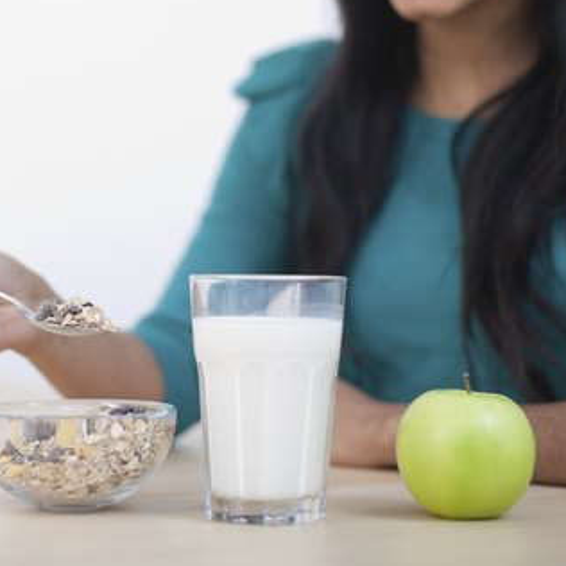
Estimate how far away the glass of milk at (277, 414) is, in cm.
115.9
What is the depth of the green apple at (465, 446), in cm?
120.1
